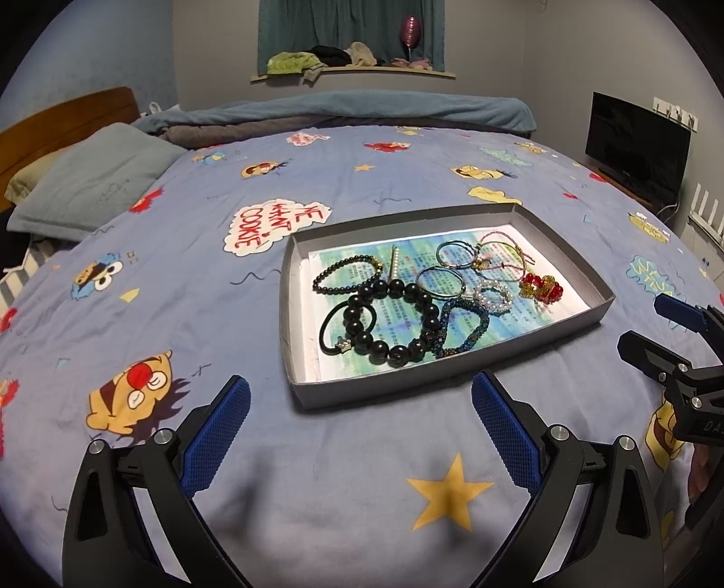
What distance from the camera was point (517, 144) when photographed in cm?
80.8

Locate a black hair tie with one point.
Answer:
[332, 328]

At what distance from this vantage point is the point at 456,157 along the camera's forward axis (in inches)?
24.02

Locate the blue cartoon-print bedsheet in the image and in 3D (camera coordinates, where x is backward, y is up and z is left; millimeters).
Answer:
[181, 290], at (-270, 10, 205)

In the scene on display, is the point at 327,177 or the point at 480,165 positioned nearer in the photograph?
the point at 327,177

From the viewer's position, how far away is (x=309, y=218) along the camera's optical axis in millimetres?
370

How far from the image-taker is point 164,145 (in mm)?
759

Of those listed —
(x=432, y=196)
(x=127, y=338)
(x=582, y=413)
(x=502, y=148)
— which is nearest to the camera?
(x=582, y=413)

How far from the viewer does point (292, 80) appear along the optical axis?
5.260 ft

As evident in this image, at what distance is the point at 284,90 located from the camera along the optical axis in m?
1.652

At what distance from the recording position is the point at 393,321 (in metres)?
0.232

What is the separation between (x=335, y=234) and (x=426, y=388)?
7.67 inches

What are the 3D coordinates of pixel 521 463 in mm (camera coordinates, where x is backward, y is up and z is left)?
(-63, -50, -48)

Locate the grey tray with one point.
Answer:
(289, 317)

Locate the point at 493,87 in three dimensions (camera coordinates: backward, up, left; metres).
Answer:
(-1.698, 1.831, -1.144)

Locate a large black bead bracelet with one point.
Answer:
(394, 321)

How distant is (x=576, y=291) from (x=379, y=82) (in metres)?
2.245

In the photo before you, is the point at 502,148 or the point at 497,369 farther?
the point at 502,148

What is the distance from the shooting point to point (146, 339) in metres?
0.217

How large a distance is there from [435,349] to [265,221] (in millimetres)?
294

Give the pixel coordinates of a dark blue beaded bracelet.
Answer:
(462, 330)

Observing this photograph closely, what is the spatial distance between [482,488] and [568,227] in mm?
413
